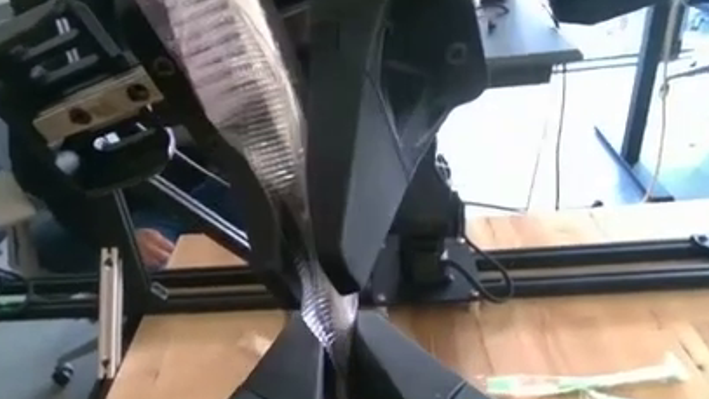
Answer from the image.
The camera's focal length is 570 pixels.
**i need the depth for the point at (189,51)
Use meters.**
0.114 m

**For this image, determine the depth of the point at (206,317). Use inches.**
27.0 in

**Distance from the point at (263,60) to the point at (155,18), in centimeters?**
2.9 cm

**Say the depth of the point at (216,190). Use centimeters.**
73.0 cm

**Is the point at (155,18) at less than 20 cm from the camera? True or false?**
true

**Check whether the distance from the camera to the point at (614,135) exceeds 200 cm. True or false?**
true

